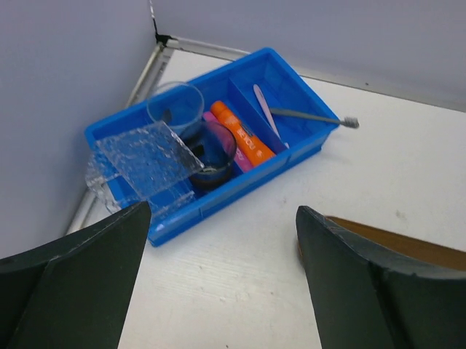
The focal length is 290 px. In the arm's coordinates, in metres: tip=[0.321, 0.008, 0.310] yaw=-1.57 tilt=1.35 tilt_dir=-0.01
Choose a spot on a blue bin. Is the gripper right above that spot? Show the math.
Blue bin: pixel (228, 83)
Spot straight below the gripper: (218, 280)
Gap right in the picture ≈ 0.006 m
Gap up in the picture ≈ 0.324 m
Picture right, in the arm's axes = (cos(yaw), sin(yaw)) = (cos(-1.57), sin(-1.57)) = (0.001, -1.000)
Picture up, in the arm's axes = (-sin(yaw), cos(yaw)) = (1.000, 0.001)
Move = gap right * picture right + gap up * picture up = 0.006 * (0.001, -1.000) + 0.324 * (1.000, 0.001) = (0.324, -0.006) m
Target = tip + move = (0.321, 0.008) + (0.324, -0.006) = (0.645, 0.002) m
Length of the move = sqrt(0.324^2 + (-0.006)^2) = 0.324 m
Lined up (within 0.02 m)? 0.324 >= 0.02, so no
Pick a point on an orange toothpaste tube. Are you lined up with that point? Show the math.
Orange toothpaste tube: pixel (258, 153)
Spot straight below the gripper: (218, 280)
Gap right in the picture ≈ 0.058 m
Gap up in the picture ≈ 0.202 m
Picture right, in the arm's axes = (cos(yaw), sin(yaw)) = (cos(-1.57), sin(-1.57)) = (0.001, -1.000)
Picture up, in the arm's axes = (-sin(yaw), cos(yaw)) = (1.000, 0.001)
Move = gap right * picture right + gap up * picture up = 0.058 * (0.001, -1.000) + 0.202 * (1.000, 0.001) = (0.202, -0.058) m
Target = tip + move = (0.321, 0.008) + (0.202, -0.058) = (0.523, -0.050) m
Length of the move = sqrt(0.202^2 + (-0.058)^2) = 0.210 m
Lined up (within 0.02 m)? 0.210 >= 0.02, so no
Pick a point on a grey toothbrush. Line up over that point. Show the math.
Grey toothbrush: pixel (352, 123)
Spot straight below the gripper: (218, 280)
Gap right in the picture ≈ 0.186 m
Gap up in the picture ≈ 0.210 m
Picture right, in the arm's axes = (cos(yaw), sin(yaw)) = (cos(-1.57), sin(-1.57)) = (0.001, -1.000)
Picture up, in the arm's axes = (-sin(yaw), cos(yaw)) = (1.000, 0.001)
Move = gap right * picture right + gap up * picture up = 0.186 * (0.001, -1.000) + 0.210 * (1.000, 0.001) = (0.210, -0.186) m
Target = tip + move = (0.321, 0.008) + (0.210, -0.186) = (0.531, -0.178) m
Length of the move = sqrt(0.210^2 + (-0.186)^2) = 0.281 m
Lined up before the move (within 0.02 m)? 0.281 >= 0.02, so no
